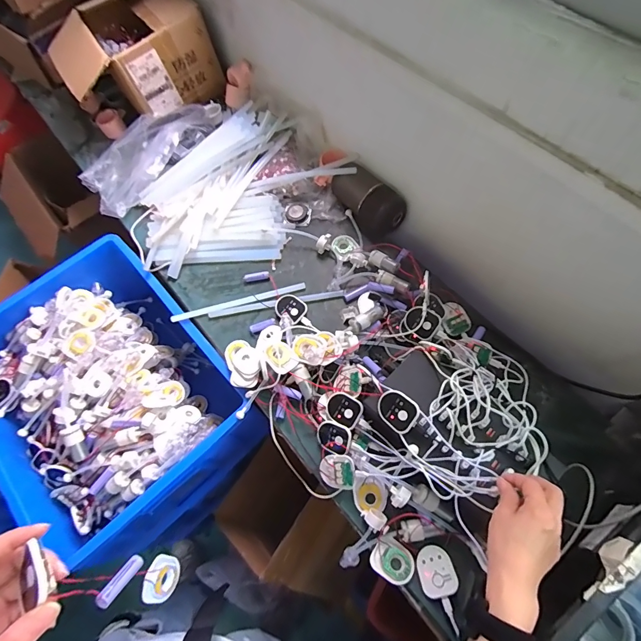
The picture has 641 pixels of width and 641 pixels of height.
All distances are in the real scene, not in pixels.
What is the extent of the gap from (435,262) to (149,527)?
0.800 meters

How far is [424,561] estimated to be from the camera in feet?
1.720

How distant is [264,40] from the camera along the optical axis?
2.654 feet

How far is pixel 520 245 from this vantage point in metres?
0.673

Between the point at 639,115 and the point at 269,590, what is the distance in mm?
1173

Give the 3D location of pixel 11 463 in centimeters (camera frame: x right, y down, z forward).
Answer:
(-57.7, 26.8, 71.4)

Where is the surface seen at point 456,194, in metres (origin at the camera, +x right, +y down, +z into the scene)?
(0.249, -0.231, 0.698)

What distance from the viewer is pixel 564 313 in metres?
0.638

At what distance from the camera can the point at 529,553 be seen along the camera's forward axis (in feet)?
1.246

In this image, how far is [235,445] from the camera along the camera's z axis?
823mm

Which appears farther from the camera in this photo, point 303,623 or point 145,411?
point 303,623

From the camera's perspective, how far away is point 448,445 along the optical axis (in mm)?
503

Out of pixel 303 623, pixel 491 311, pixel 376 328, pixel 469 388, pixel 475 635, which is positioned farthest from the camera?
pixel 303 623

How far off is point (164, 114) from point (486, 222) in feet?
2.595

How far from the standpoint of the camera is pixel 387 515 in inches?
21.57

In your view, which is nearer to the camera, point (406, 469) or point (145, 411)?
point (406, 469)

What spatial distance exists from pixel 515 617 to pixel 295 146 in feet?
2.837

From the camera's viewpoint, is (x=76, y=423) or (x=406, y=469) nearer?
(x=406, y=469)

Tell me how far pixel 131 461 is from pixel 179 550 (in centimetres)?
65.3

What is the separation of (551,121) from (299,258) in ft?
1.511

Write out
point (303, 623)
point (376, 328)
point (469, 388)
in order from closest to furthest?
point (469, 388) < point (376, 328) < point (303, 623)

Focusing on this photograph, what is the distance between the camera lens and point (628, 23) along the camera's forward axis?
1.371ft

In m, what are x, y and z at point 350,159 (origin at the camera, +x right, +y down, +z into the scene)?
(0.061, -0.325, 0.770)
